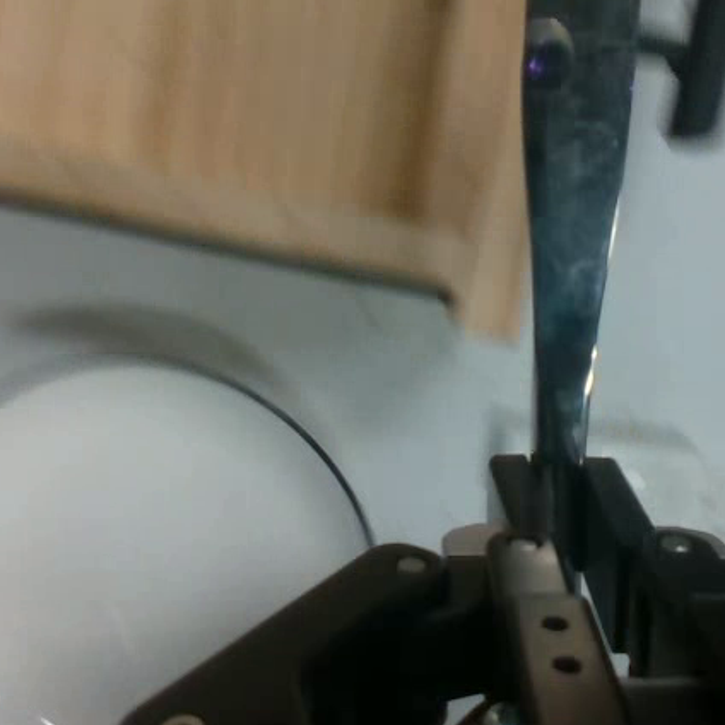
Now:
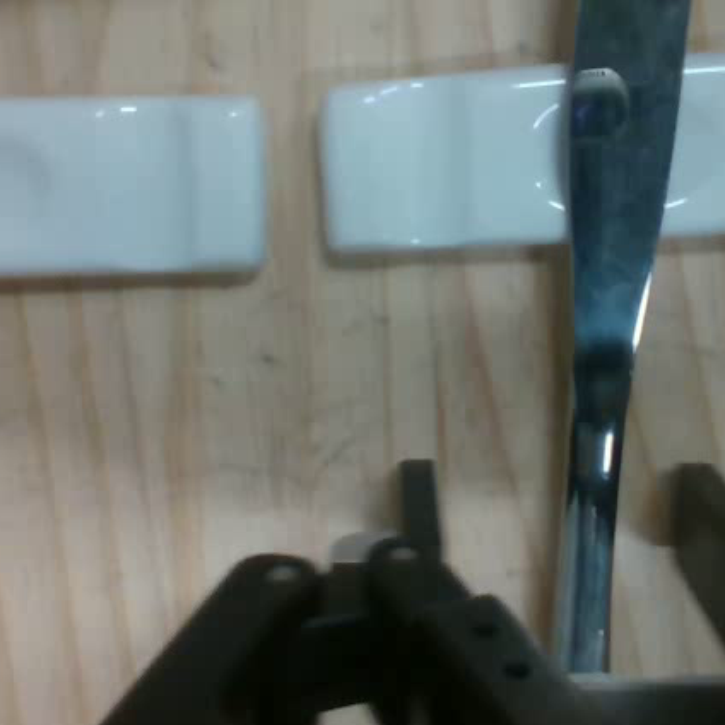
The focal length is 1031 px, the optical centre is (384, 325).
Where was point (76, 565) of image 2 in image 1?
out of view
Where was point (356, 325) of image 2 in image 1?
out of view
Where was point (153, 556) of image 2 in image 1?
out of view
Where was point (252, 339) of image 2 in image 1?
out of view
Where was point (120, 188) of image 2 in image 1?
out of view
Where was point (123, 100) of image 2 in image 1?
out of view
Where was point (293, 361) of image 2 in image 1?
out of view
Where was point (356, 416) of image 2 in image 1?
out of view
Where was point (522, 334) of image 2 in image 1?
out of view
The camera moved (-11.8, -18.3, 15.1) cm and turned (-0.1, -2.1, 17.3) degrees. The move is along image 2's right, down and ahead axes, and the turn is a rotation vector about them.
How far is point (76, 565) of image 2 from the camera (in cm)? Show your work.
Match in image 1: out of view, so can't triangulate
Depth: about 22.5 cm
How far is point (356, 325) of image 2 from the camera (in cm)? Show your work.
Match in image 1: out of view, so can't triangulate
Depth: about 21.6 cm
